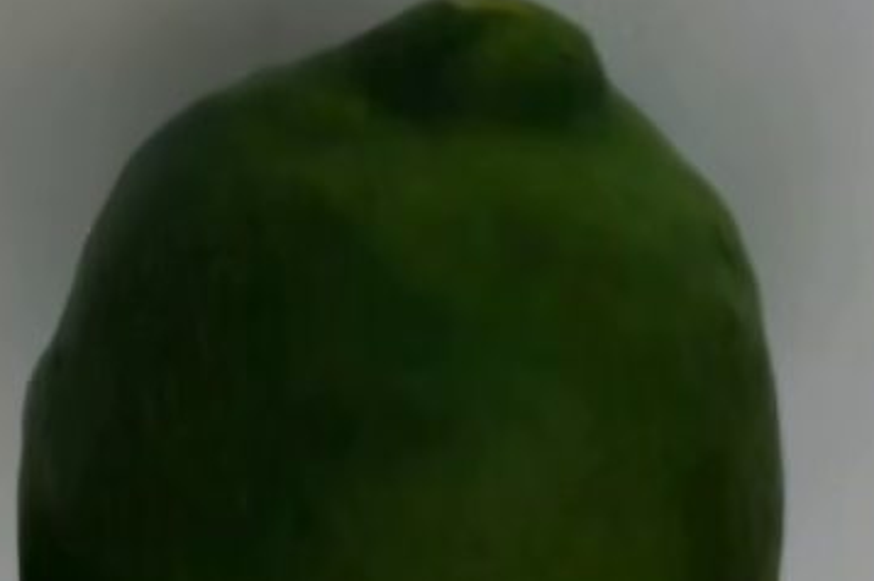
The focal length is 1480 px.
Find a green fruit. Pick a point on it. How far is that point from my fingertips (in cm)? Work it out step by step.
Where the fingertips would meet: at (455, 553), depth ≈ 12.4 cm
Green fruit: at (406, 472), depth ≈ 9.3 cm
Ahead = object depth − fingertip depth = 9.3 − 12.4 = -3.1 cm
Right of the fingertips ≈ -0.4 cm
Down from the fingertips ≈ -1.3 cm
Total distance = √(ahead² + right² + down²) = √((-3.1)² + (-0.4)² + (-1.3)²) = 3.4 cm
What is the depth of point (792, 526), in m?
0.16
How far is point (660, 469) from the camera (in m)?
0.10
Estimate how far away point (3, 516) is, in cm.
15.7
